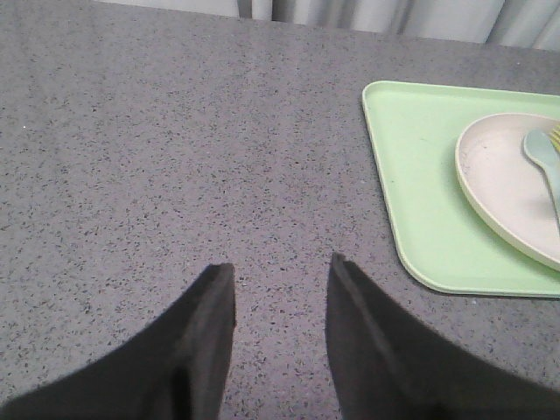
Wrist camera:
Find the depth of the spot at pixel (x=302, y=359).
27.9cm.

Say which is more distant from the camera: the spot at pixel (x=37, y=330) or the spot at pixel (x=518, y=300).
The spot at pixel (x=518, y=300).

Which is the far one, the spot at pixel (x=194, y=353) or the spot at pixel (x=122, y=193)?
The spot at pixel (x=122, y=193).

